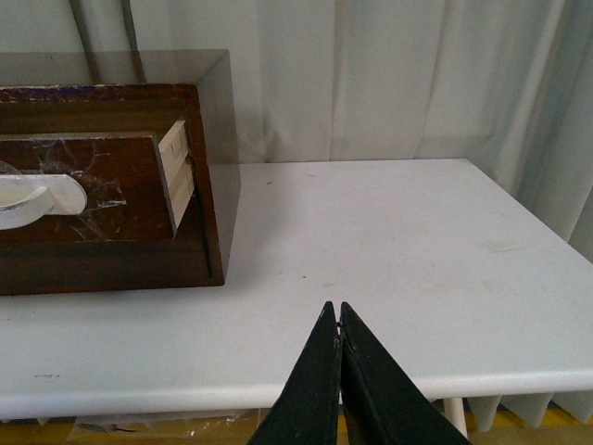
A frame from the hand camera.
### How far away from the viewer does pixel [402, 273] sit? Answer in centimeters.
around 42.4 centimeters

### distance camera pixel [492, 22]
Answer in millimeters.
around 566 millimeters

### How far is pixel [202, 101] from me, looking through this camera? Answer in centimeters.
around 30.8 centimeters

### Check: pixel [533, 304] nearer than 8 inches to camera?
no

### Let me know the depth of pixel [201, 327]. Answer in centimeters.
around 35.3 centimeters

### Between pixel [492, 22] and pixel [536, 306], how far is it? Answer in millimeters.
around 446 millimeters

